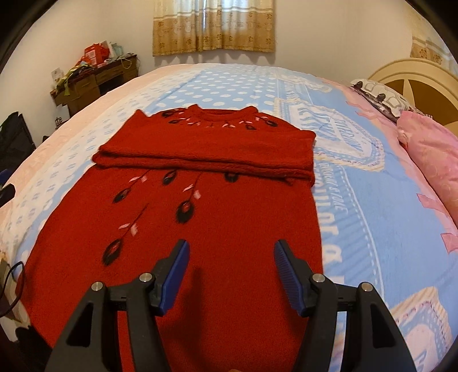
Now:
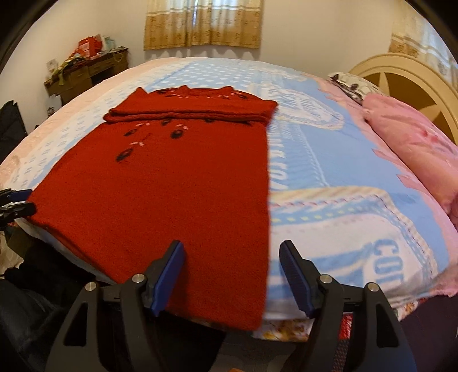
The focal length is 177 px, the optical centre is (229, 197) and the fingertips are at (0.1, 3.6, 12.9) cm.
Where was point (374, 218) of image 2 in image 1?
[418, 330]
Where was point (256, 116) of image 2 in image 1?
[297, 171]
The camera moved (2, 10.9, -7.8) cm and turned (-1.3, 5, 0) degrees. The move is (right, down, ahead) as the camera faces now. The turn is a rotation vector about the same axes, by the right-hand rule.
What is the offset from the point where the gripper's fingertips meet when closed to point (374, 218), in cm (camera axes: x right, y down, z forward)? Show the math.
Match in image 1: (418, 330)
Lens distortion: too large to triangulate
Depth by eye: about 14.6 cm
Right of the camera: about 16.1 cm
Down from the camera: about 2.3 cm
From the fingertips = (right, down, depth) - fingertips = (16.1, 2.3, 14.6) - (0.1, 3.6, 12.9) = (16.0, -1.3, 1.7) cm
Between the fingers? no
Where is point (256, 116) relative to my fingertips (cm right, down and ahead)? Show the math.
Match in image 1: (297, 171)
Lens distortion: too large to triangulate
Depth by eye: about 29.8 cm
Right of the camera: about 4.9 cm
Down from the camera: about -15.0 cm
From the fingertips = (right, down, depth) - fingertips = (4.9, -15.0, 29.8) - (0.1, 3.6, 12.9) = (4.8, -18.6, 16.9) cm
Between the fingers? no
